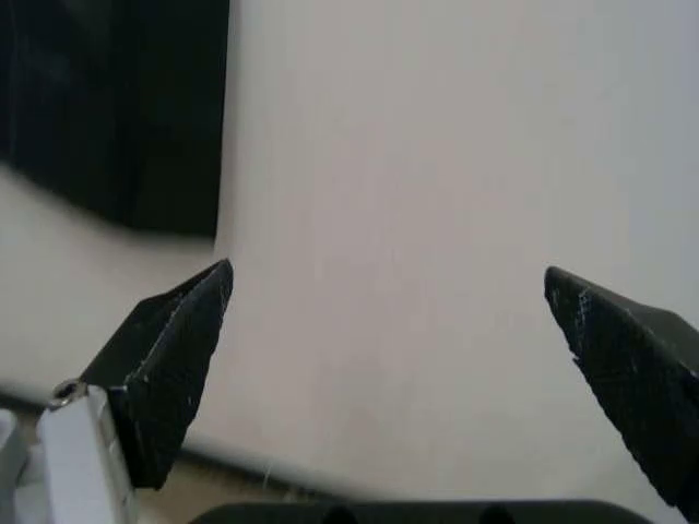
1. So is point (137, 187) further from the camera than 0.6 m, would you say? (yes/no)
No.
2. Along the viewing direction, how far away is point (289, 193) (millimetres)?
397 mm.
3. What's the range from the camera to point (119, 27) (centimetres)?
30.8 cm.
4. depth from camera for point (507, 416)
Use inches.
19.6 in.
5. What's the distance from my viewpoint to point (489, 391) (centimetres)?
48.3 cm.
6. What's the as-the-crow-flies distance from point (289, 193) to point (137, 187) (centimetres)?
15.8 cm.
